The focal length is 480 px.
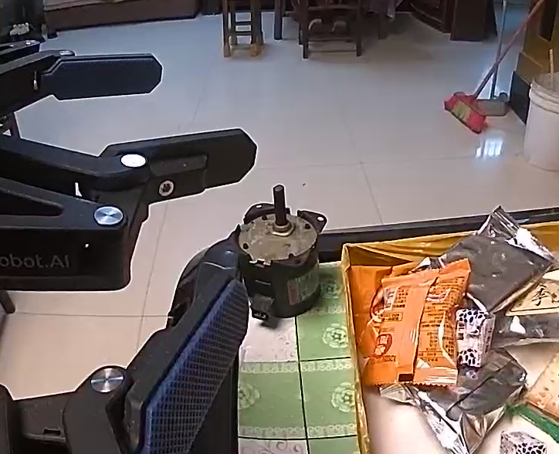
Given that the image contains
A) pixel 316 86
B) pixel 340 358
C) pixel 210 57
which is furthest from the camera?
pixel 210 57

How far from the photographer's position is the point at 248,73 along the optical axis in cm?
292.6

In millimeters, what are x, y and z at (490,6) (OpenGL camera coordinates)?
(1702, 1836, -3364)

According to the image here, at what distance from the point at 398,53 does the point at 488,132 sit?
1307mm

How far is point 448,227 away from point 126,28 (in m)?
4.43

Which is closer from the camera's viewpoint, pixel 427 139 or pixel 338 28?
pixel 427 139

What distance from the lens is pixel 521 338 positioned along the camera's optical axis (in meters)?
0.26

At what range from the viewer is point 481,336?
256 millimetres

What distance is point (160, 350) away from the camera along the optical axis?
92 mm

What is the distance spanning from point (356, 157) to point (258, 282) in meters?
1.77

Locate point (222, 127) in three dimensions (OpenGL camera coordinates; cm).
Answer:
(-29.0, 47.4, -231.4)

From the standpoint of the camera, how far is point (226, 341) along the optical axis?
0.11 meters

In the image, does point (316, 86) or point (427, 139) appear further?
point (316, 86)

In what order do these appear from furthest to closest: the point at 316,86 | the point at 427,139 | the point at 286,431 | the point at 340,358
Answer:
the point at 316,86
the point at 427,139
the point at 340,358
the point at 286,431

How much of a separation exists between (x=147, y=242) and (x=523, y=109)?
75.72 inches

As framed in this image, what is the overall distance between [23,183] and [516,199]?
1.84m

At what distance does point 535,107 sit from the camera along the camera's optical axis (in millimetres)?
1754

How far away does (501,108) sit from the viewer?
227.1 centimetres

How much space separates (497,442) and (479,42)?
3.90 meters

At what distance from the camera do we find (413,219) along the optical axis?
164.9cm

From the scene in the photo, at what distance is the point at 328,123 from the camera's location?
2311 mm

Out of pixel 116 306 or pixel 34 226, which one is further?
pixel 116 306

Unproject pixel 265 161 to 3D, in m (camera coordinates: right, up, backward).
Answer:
(-0.063, 0.274, -2.028)
